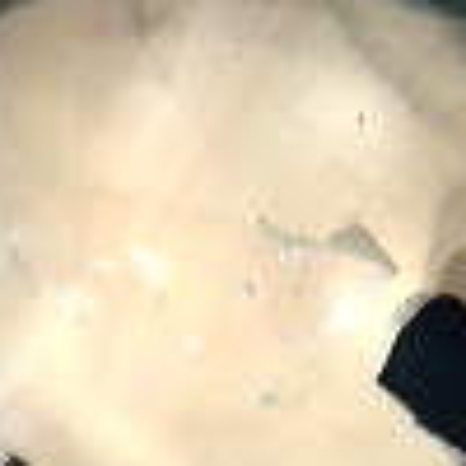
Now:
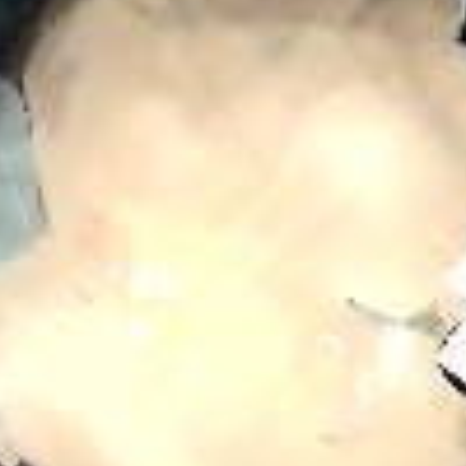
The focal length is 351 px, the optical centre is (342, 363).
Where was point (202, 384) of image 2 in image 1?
[145, 359]
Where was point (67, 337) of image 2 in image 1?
[25, 324]
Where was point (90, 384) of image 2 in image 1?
[52, 369]
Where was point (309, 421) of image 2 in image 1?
[250, 391]
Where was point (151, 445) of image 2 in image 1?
[115, 426]
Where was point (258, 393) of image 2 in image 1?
[196, 364]
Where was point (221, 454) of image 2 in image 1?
[177, 431]
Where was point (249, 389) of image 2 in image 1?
[187, 360]
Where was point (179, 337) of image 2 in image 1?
[115, 311]
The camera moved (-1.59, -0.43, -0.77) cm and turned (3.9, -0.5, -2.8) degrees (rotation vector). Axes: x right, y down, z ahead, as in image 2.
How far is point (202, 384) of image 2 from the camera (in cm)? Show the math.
In image 1: (145, 359)
Lens distortion: too large to triangulate
Depth ≈ 11.2 cm
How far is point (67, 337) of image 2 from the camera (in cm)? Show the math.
In image 1: (25, 324)
Lens distortion: too large to triangulate
Depth ≈ 13.0 cm
